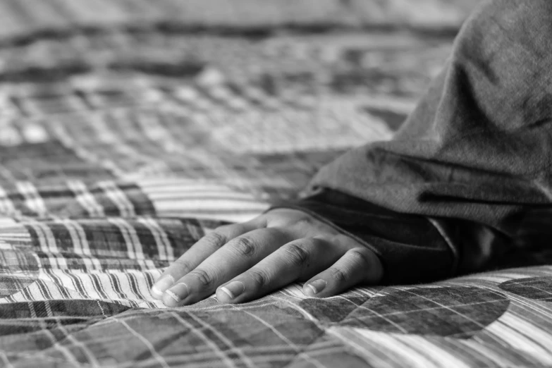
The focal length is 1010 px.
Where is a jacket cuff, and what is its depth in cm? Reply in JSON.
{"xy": [385, 235], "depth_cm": 55.4}
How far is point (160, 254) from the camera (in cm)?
58.1
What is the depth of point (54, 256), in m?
0.55
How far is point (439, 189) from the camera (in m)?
0.56
